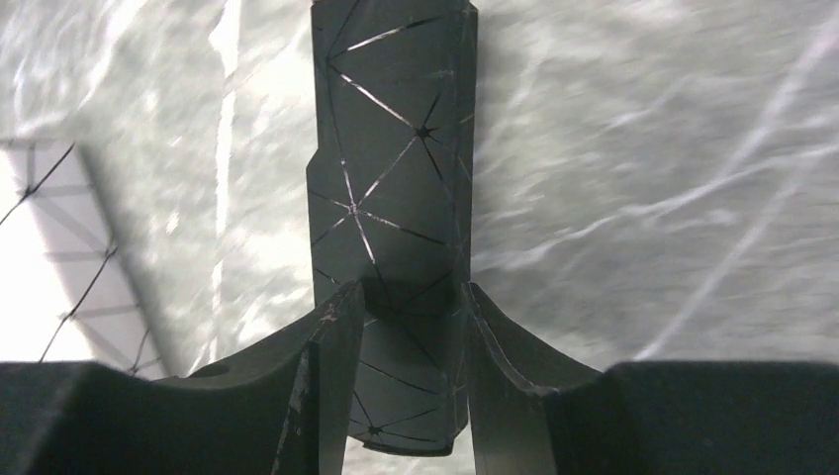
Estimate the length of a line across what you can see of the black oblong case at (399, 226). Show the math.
Physical size ≈ 5.7 cm
Opposite edges: (309, 225), (470, 228)
Apparent size = √((470 - 309)² + (228 - 225)²) = 161 px
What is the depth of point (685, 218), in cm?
15.5
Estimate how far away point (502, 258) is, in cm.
17.3
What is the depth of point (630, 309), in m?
0.167
